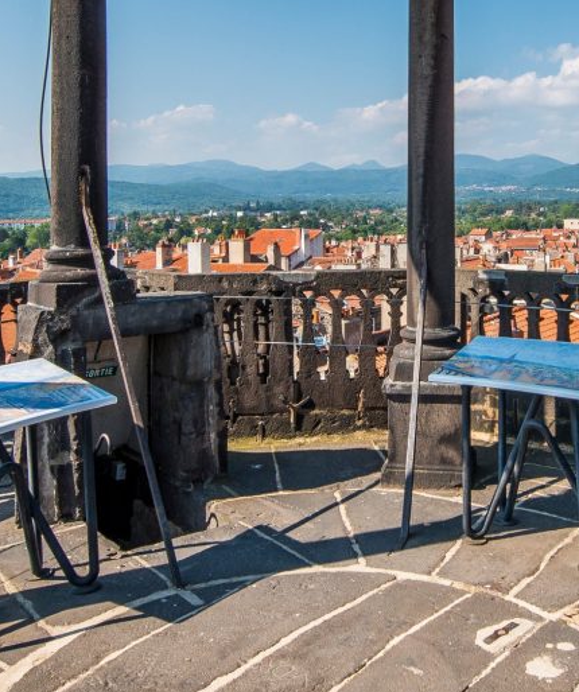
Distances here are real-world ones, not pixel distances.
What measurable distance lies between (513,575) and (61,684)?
1.76 m

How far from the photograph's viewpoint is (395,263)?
20.2 ft

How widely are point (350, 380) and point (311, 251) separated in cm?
4473

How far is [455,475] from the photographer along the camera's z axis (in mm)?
4679

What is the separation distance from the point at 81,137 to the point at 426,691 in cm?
295

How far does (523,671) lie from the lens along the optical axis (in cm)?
283

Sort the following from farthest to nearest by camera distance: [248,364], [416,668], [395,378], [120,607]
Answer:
[248,364], [395,378], [120,607], [416,668]

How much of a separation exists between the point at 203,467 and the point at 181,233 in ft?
161

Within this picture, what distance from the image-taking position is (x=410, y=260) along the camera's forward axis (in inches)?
188

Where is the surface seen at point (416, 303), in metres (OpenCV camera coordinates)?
(0.74, -0.25, 4.80)

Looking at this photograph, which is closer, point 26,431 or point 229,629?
point 229,629

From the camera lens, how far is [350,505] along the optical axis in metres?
4.47

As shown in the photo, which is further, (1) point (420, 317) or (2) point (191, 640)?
(1) point (420, 317)

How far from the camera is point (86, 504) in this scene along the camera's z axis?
3568 millimetres

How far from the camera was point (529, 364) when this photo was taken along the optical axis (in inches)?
138

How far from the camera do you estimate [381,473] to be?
15.9ft

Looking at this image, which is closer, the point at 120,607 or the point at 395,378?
the point at 120,607

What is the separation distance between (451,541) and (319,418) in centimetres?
205

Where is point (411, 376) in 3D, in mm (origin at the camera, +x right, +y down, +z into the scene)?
(699, 163, 4805)

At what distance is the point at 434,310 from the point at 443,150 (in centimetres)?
92

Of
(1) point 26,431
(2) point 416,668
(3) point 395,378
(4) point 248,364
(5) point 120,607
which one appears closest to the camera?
(2) point 416,668

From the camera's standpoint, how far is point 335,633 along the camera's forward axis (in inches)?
123

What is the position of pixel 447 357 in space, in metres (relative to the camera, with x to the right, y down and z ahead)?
(0.90, 0.06, 4.75)
